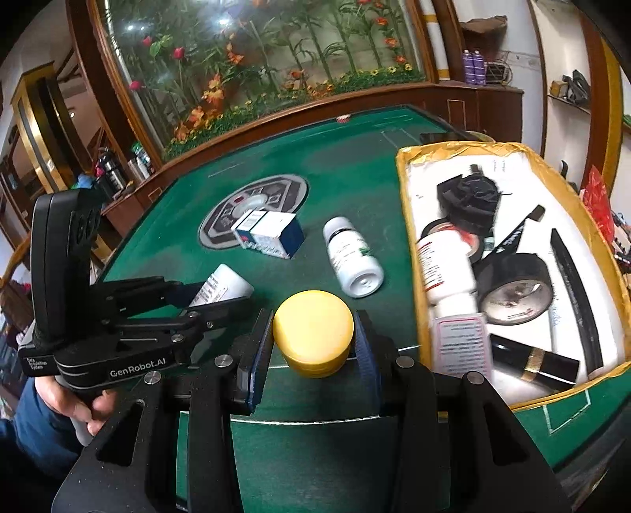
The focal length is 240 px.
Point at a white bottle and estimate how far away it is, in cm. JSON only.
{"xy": [358, 271], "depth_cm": 17.7}
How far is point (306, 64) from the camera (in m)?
1.048
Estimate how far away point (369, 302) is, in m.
0.192
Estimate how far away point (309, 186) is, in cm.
36.9
